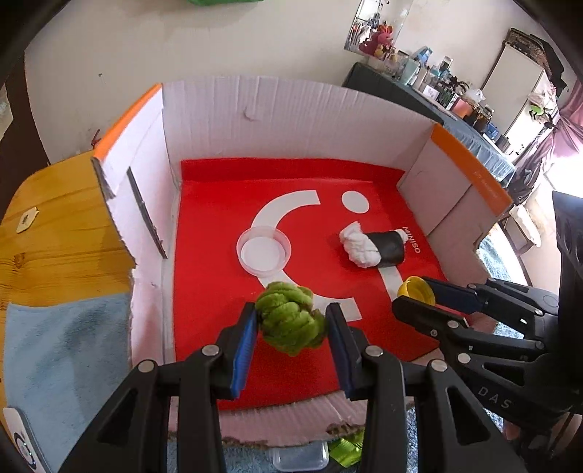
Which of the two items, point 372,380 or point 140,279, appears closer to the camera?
point 372,380

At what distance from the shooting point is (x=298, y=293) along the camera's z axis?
0.115 m

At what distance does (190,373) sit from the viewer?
6.3cm

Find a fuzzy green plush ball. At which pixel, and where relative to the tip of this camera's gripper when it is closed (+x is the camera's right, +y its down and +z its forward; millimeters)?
[290, 322], offset (-1, -1, -27)

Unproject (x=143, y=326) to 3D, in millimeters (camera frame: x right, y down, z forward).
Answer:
(-82, 41, 99)

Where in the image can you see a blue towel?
(62, 364)

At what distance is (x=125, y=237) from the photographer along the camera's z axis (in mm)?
93

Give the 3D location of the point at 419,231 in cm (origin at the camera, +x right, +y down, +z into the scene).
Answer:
(14.9, -2.5, 23.1)

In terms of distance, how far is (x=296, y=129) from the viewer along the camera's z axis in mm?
185

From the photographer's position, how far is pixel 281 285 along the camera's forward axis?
11.7cm

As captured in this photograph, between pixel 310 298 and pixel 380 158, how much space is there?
0.195 meters

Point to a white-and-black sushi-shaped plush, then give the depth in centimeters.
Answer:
(374, 246), 18.0 centimeters

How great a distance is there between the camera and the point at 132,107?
81 millimetres

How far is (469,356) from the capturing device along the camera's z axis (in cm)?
7.3

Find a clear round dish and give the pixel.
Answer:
(263, 248)

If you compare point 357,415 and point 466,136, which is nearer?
point 357,415

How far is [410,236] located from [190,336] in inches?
9.12

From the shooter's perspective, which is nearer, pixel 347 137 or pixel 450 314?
pixel 450 314

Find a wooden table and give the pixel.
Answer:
(55, 218)

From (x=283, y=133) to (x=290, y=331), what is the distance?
16.9cm

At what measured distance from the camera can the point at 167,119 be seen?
139 mm

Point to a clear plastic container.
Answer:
[301, 460]

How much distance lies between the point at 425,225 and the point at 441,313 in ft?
0.512
